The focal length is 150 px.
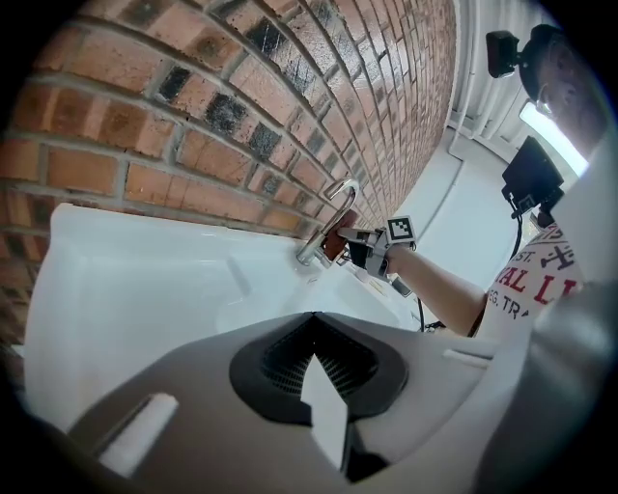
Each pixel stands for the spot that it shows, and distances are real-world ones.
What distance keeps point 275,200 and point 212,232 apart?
0.14 metres

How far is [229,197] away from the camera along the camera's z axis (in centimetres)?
22.3

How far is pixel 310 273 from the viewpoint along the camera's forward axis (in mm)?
430

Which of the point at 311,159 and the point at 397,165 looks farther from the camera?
the point at 397,165

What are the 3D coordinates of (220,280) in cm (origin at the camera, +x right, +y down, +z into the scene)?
(-14.6, 5.7, 21.4)

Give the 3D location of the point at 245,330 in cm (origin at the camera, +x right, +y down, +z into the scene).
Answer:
(-3.8, 5.0, 7.5)

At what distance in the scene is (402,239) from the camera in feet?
0.96

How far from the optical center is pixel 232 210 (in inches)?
9.62

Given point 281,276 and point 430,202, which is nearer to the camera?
point 281,276

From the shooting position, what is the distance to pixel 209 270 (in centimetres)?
20.6

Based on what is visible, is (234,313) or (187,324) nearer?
(187,324)

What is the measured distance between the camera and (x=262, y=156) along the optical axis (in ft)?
0.71

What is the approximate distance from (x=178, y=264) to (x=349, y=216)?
1.291 ft

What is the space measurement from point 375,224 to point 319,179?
896 millimetres

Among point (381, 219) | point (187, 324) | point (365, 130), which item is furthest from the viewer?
point (381, 219)

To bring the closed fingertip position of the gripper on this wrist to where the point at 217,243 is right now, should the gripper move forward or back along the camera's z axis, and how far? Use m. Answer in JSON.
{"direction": "forward", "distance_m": 0.127}

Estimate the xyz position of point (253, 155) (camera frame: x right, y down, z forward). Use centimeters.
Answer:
(-9.0, -14.5, 20.5)

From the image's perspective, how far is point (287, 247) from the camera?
40.6 centimetres

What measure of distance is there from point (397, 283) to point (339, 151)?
1.15m

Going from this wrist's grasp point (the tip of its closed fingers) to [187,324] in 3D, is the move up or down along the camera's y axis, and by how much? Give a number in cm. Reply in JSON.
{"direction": "down", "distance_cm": 4.8}

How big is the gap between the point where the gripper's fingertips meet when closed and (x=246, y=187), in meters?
0.23

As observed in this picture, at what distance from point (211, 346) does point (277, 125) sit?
0.28m

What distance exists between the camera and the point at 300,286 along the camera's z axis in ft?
1.19

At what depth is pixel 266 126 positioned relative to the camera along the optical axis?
184 mm

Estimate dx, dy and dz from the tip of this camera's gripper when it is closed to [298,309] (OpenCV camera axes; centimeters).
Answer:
(-3.2, 8.8, 19.6)

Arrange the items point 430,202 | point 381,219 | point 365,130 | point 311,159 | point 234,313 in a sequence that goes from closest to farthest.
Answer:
point 234,313
point 311,159
point 365,130
point 381,219
point 430,202

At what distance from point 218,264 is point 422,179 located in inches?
76.73
